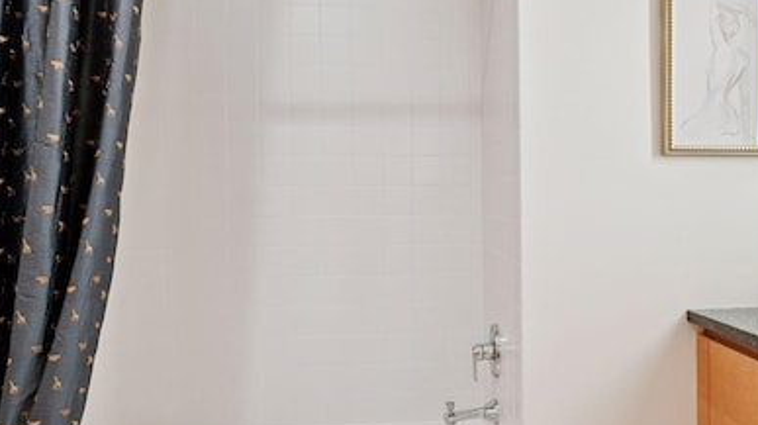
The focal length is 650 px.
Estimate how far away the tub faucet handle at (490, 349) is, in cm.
189.2
